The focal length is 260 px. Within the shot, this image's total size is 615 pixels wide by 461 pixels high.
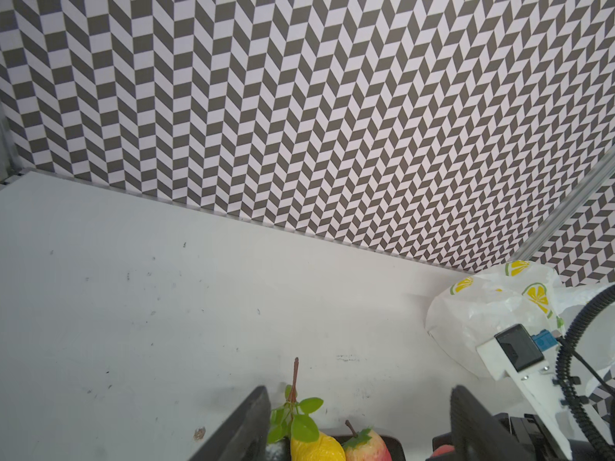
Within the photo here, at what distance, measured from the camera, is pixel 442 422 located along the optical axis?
0.350 meters

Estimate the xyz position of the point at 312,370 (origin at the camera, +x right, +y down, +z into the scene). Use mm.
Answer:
(9, 190, 365)

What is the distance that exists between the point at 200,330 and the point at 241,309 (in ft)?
0.205

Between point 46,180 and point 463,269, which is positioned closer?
point 46,180

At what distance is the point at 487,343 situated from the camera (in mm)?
205

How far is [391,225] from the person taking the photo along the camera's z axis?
2.058 ft

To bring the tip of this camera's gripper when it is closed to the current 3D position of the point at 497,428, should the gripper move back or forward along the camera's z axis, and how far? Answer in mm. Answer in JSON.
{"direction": "back", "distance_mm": 29}

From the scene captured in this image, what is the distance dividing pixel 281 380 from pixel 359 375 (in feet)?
0.394

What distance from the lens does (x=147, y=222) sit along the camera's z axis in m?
0.502

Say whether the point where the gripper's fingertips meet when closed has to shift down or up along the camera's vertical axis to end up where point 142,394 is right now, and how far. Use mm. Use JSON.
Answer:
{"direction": "down", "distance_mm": 109}

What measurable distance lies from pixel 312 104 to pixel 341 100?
0.053 meters

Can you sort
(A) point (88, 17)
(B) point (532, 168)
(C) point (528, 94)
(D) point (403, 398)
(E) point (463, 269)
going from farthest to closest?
(E) point (463, 269) → (B) point (532, 168) → (C) point (528, 94) → (A) point (88, 17) → (D) point (403, 398)

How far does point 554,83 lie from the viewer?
0.463 meters

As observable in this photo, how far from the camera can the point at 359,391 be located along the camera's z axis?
0.357 metres

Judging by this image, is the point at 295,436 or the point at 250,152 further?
the point at 250,152

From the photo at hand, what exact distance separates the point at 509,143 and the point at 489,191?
0.368ft

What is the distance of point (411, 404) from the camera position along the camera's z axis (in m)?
0.360

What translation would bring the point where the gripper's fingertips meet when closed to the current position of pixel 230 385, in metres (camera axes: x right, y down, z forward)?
(-0.107, 0.122, 0.237)

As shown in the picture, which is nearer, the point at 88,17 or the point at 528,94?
the point at 88,17

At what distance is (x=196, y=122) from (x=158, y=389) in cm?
37.9

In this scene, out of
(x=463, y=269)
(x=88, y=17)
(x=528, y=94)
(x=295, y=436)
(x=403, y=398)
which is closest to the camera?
(x=295, y=436)

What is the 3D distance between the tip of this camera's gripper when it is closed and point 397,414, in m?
0.341

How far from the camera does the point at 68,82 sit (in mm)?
455

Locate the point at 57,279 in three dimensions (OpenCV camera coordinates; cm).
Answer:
(-30.7, 6.0, 38.1)

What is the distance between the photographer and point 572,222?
2.000 ft

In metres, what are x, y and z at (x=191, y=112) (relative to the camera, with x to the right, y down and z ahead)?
(-0.182, -0.180, 0.477)

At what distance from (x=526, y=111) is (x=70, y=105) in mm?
812
